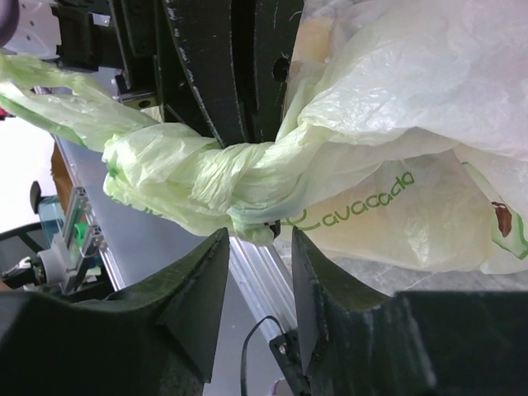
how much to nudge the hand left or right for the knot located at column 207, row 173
left 1.9 cm
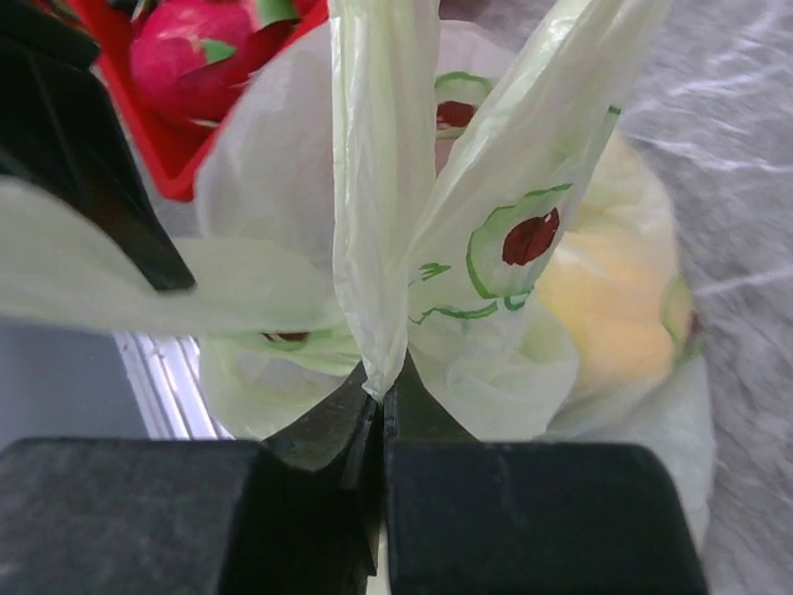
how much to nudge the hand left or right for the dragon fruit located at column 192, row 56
left 13.4 cm
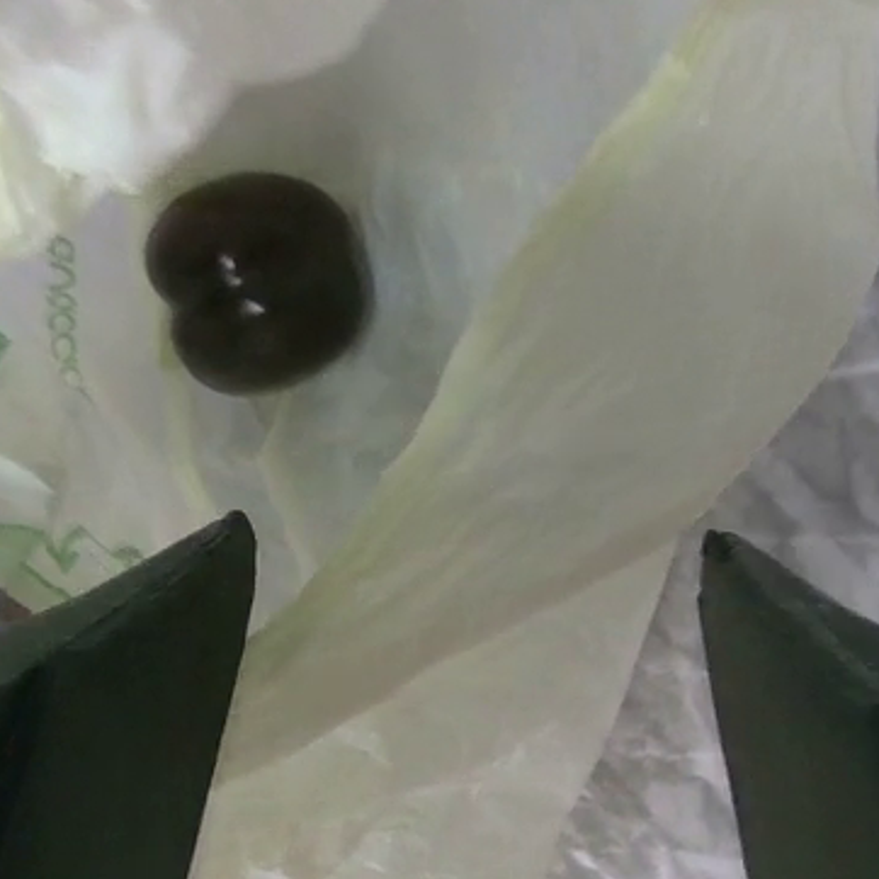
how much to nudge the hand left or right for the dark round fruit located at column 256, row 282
left 6.6 cm
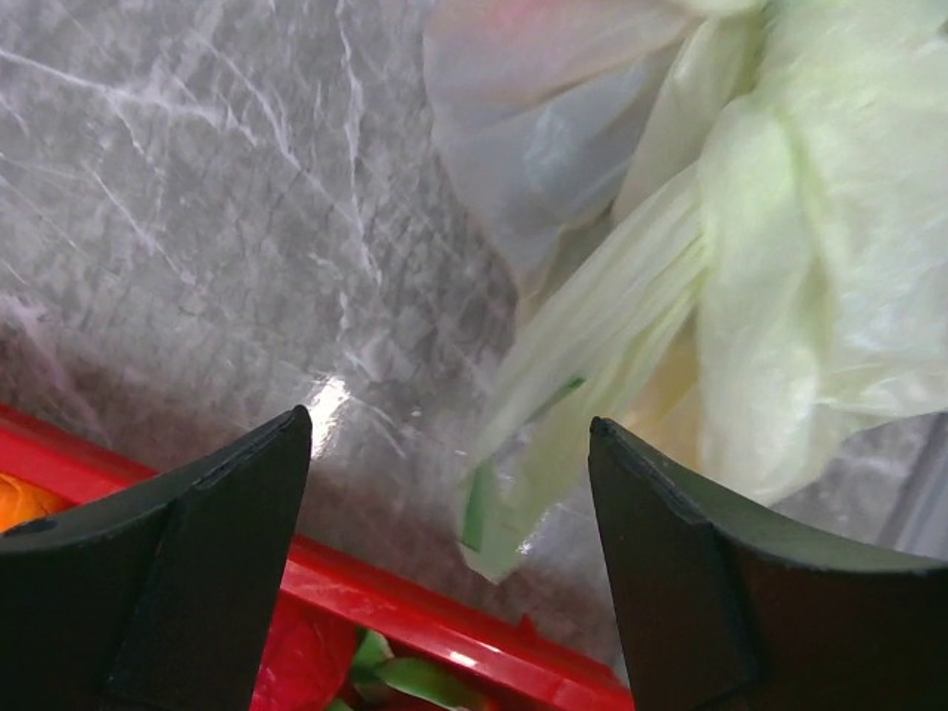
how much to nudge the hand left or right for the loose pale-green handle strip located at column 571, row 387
right 3.5 cm
